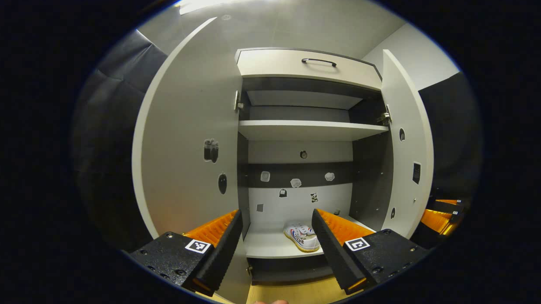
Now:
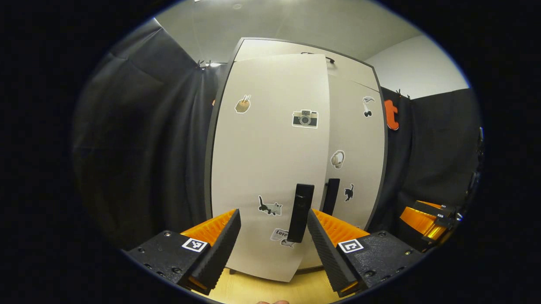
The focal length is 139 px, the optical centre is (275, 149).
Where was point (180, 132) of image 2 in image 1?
hidden
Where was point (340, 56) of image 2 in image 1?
[341, 58]
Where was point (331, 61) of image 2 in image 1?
[333, 64]
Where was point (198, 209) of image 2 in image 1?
hidden
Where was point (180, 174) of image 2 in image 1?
hidden
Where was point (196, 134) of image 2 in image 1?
hidden
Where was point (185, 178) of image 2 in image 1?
hidden
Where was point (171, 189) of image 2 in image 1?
hidden
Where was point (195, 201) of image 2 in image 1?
hidden
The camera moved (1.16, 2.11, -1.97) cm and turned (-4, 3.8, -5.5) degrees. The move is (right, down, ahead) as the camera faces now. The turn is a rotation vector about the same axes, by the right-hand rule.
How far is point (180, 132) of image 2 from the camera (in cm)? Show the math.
In image 1: hidden, so can't triangulate
Estimated depth ≈ 68.8 cm
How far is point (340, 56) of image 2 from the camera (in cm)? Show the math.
In image 1: (341, 58)
Lens distortion: too large to triangulate
Estimated depth ≈ 37.3 cm
